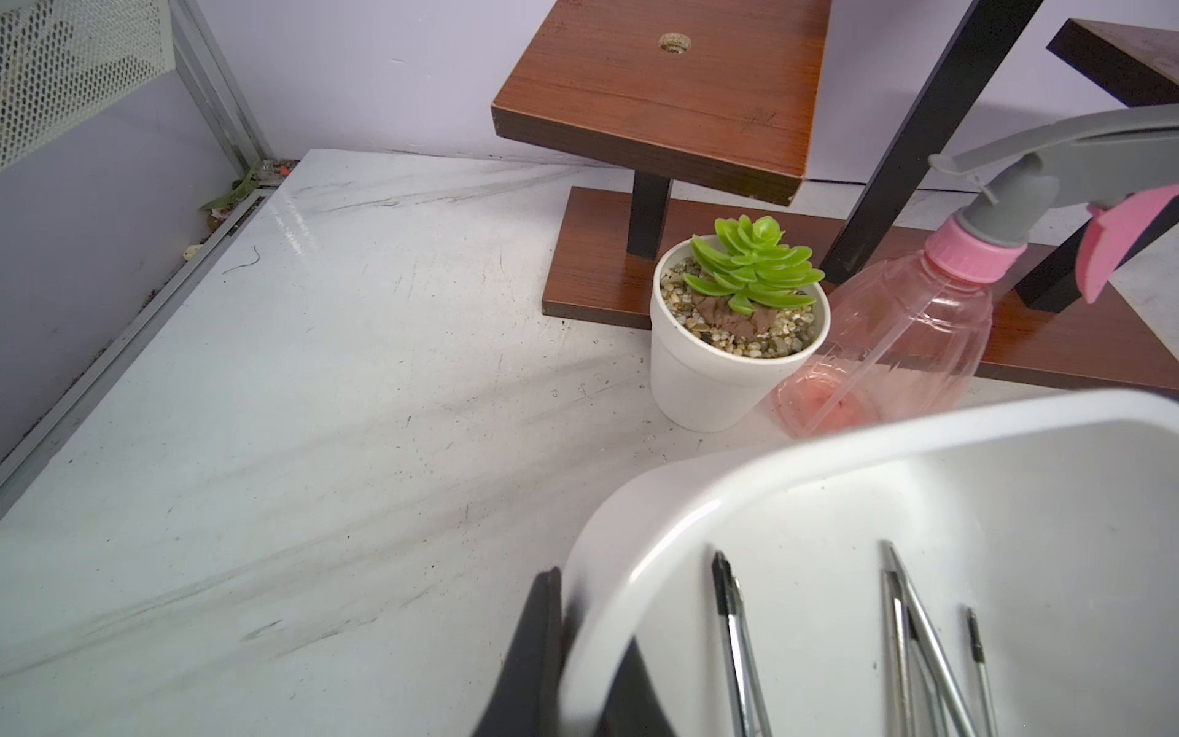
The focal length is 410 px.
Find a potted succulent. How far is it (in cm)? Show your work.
Location: (739, 300)
Edges: (668, 251), (780, 381)
Size in the image = √((780 - 668)² + (381 - 251)²) = 172 px
Actual size ≈ 9.0 cm
Distance = focal length · actual size / size in the image = 410 · 9.0 / 172 = 21.5 cm
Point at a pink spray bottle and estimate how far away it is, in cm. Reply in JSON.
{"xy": [894, 364], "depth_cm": 21.8}
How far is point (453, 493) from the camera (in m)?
0.245
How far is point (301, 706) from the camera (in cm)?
18.7
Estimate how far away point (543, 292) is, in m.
0.345
